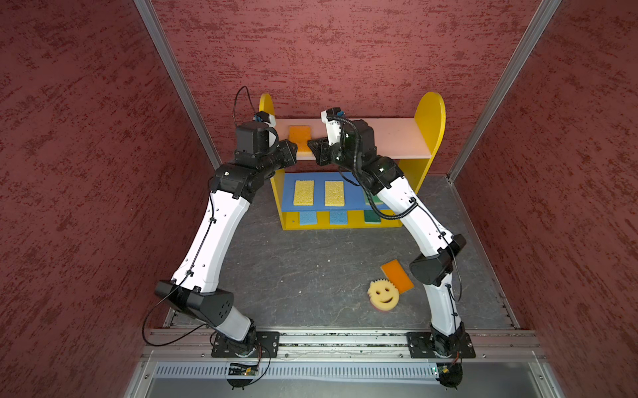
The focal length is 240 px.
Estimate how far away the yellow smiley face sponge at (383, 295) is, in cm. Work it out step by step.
Edges: (373, 305), (393, 285)
Physical size ≈ 9.7 cm
Size in the image = √((393 − 373)² + (305 − 285)²) = 28 px
Depth = focal length × physical size ÷ size in the image = 240 × 9.7 ÷ 28 = 83.1 cm
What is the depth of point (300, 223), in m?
1.025
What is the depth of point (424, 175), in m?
0.797
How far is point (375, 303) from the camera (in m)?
0.810
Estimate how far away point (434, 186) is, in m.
1.199
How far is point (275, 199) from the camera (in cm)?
86.1
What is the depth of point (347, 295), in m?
0.857
